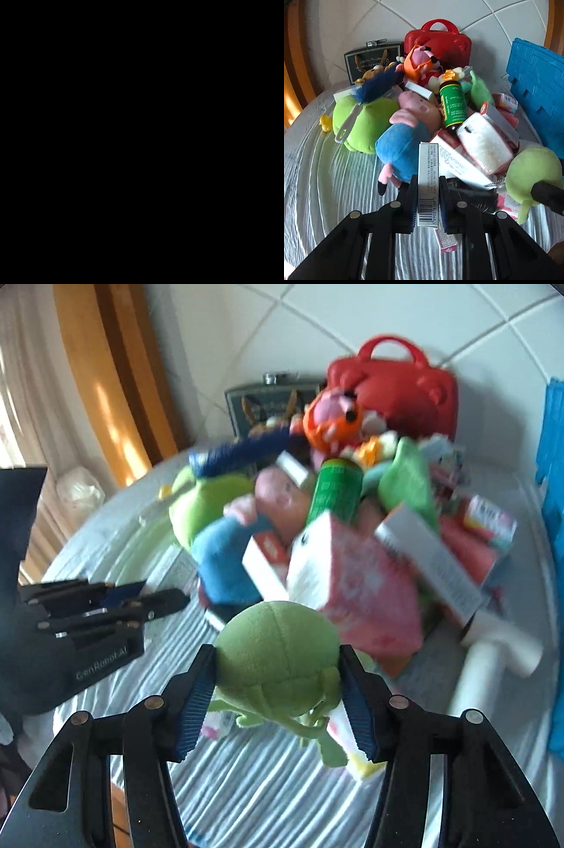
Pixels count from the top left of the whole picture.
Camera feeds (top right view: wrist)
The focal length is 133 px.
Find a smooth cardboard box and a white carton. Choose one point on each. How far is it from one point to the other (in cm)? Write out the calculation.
Smooth cardboard box: pixel (428, 172), depth ≈ 11.5 cm
White carton: pixel (428, 185), depth ≈ 11.0 cm
Gap in the image plane ≈ 1.1 cm
Depth gap = 11.5 − 11.0 = 0.5 cm
Total distance = √(gap in the image plane² + depth gap²) = √(1.1² + 0.5²) = 1.2 cm
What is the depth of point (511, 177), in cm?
10.8
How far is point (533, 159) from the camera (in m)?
0.096
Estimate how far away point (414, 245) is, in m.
0.178
